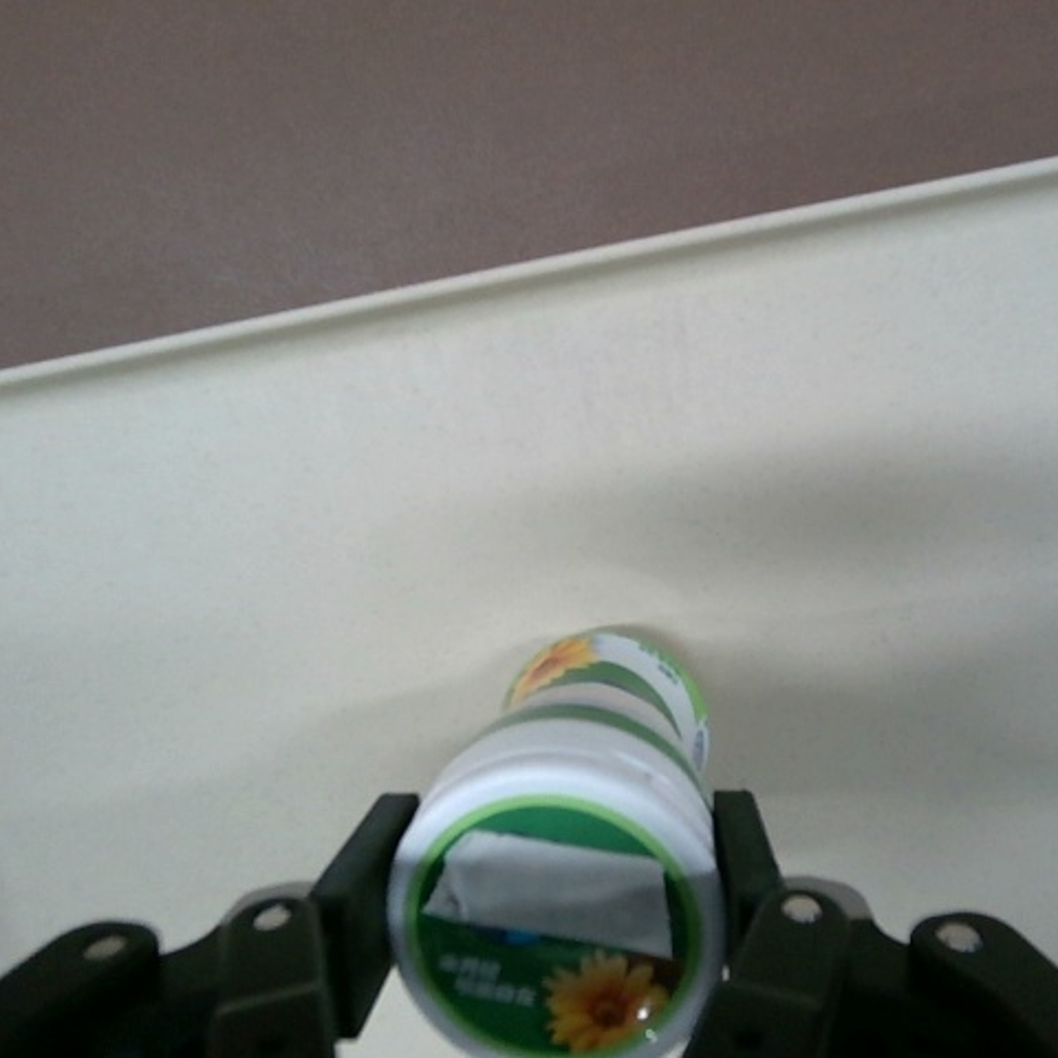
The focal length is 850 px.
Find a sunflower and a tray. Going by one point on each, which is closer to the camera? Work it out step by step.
Sunflower: at (602, 1003), depth: about 13.1 cm
Tray: at (946, 461), depth: about 20.6 cm
Compare the depths: 13.1 < 20.6
Closer to the camera: sunflower
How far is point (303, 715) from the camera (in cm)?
22.2
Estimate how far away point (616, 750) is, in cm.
13.6
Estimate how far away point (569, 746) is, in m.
0.135
